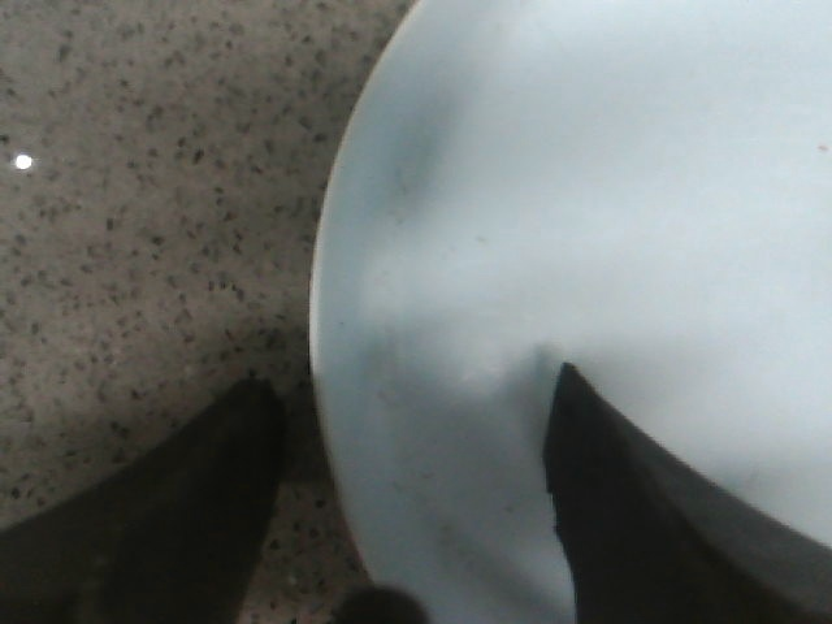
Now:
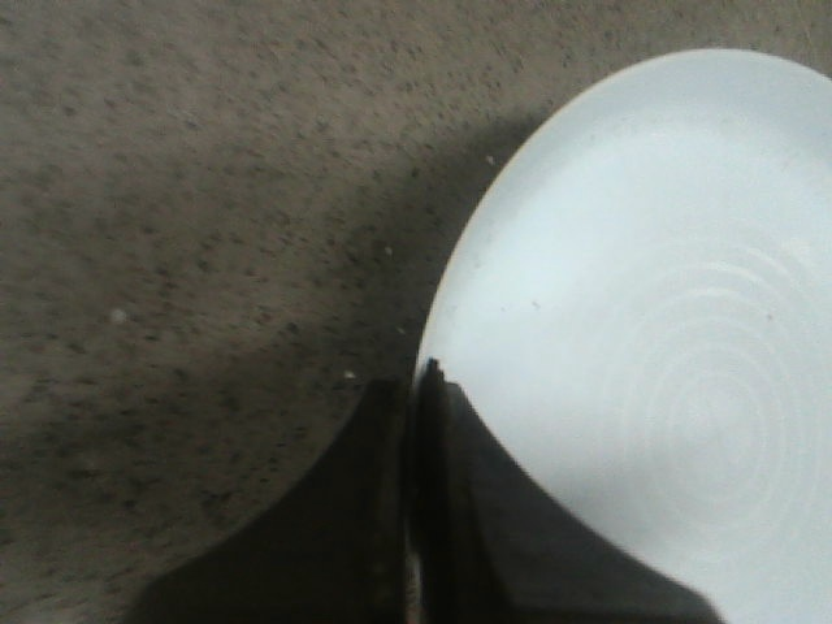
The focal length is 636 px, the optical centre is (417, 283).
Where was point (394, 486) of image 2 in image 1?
on the gripper
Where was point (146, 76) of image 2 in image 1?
out of view
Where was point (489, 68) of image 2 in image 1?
out of view
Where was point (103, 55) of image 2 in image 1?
out of view
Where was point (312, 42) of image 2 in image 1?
out of view
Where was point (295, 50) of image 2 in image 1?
out of view
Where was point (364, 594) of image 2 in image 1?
on the gripper
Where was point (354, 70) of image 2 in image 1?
out of view
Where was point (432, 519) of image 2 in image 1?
on the gripper
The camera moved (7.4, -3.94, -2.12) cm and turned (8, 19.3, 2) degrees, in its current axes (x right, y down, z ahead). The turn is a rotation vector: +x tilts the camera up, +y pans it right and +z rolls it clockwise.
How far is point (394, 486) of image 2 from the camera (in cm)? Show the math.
In image 1: it moves with the camera, so can't triangulate
Depth ≈ 8.3 cm
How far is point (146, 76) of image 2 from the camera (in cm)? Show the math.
In image 1: out of view, so can't triangulate
Depth ≈ 18.6 cm
